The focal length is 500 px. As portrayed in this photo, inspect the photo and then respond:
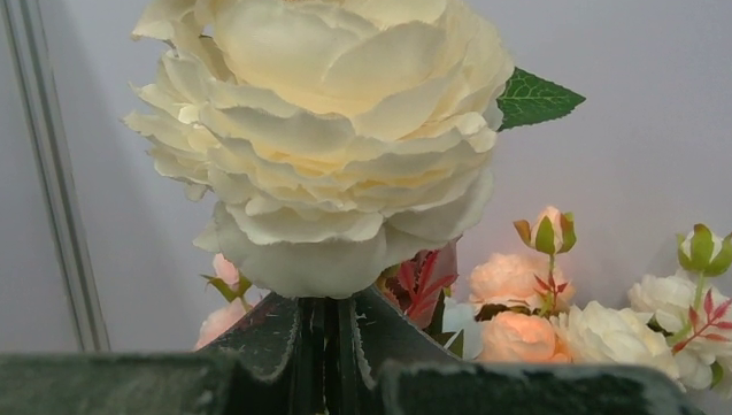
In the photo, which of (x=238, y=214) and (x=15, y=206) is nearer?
(x=238, y=214)

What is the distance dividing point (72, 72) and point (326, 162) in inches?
26.00

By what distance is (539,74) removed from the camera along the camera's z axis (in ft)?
1.111

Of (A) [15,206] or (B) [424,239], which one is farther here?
(A) [15,206]

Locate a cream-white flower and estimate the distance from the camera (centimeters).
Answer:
[317,105], 8.1 centimeters

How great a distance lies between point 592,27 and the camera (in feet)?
1.036

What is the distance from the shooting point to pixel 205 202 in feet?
1.799

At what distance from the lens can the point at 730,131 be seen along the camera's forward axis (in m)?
0.295

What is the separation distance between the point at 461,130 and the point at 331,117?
2.2 centimetres

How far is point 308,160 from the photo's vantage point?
79mm

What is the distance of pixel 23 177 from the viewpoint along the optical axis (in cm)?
63.3

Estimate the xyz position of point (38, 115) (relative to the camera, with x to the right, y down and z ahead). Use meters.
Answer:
(-0.432, -0.121, 0.627)

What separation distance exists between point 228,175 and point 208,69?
2.0 centimetres

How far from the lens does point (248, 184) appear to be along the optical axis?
0.263ft

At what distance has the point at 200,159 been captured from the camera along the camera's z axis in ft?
0.276

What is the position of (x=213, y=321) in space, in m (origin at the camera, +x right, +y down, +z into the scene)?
(-0.104, 0.077, 0.337)

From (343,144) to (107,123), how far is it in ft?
2.017

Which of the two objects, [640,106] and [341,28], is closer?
[341,28]
